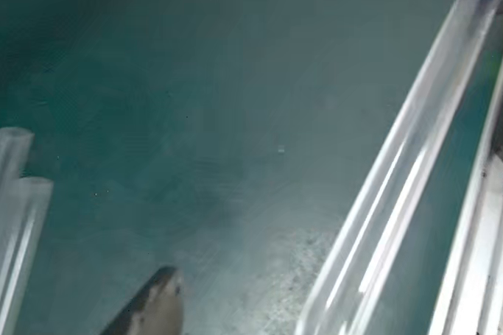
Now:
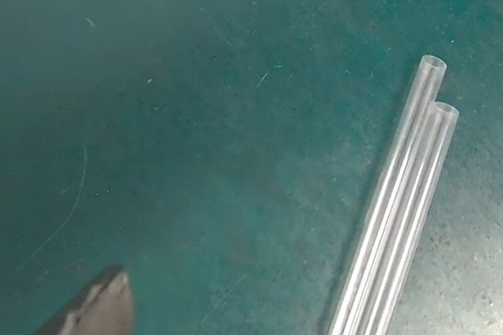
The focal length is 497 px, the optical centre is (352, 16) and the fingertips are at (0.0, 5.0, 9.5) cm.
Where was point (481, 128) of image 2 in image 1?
[87, 190]
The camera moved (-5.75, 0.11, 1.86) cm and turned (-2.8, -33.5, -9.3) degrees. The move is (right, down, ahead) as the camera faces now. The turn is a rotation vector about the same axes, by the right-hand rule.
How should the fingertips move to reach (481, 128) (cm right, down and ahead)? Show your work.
Match in image 1: (87, 190)
Lens distortion: small
With the camera's turn undone = (87, 190) rotated by (2.8, 33.5, 9.3) degrees = (381, 126)
Parallax in x = 381 - 481 = -100 px
Pixels from centre = 381 - 352 = 29 px
Depth = (focal length * move right - pixels from centre * move ahead) / parallax = (497 * (-5.75) - 29 * 1.86) / (-100) = (-2857.75 - 53.94) / (-100) = -2911.69 / (-100) = 29.1 cm
Right of the camera ~ 7.6 cm
Down from the camera ~ 6.1 cm
Offset = (right, down, depth) - fingertips = (7.6, 6.1, 29.1) - (0.0, 5.0, 9.5) = (7.6, 1.1, 19.6) cm
Between the fingers? no
